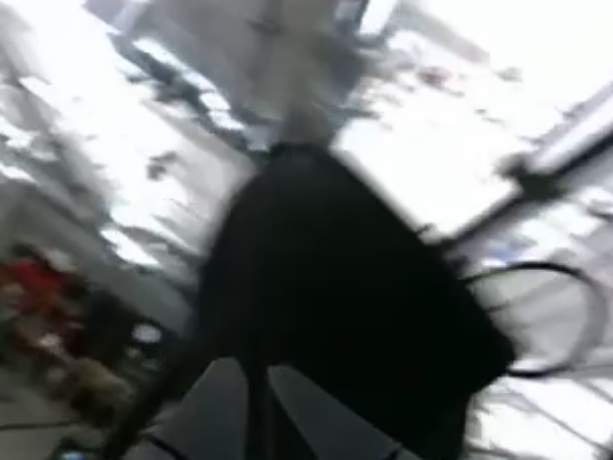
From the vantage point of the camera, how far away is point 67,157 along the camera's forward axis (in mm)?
4021

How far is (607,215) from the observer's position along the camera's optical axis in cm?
285.2

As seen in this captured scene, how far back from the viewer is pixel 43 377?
335.8 cm

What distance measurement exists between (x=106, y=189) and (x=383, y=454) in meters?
4.191

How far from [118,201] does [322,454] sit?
4.170m

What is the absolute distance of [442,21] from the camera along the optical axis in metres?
2.491

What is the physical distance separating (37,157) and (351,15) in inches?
93.13

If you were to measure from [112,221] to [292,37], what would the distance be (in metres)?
1.871

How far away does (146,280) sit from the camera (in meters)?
4.065

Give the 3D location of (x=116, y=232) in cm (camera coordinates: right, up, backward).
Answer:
(-122.4, -1.2, -408.9)

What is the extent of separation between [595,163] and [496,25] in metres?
0.666

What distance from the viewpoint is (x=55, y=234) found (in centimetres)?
391.1

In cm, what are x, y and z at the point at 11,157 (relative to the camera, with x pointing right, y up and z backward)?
(-187.2, 46.8, -396.1)

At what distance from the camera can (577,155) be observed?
8.730 feet

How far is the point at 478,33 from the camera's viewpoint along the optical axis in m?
2.466

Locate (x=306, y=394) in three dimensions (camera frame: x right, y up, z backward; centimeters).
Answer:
(0.0, -2.3, -9.2)

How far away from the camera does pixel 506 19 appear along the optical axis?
2384 mm
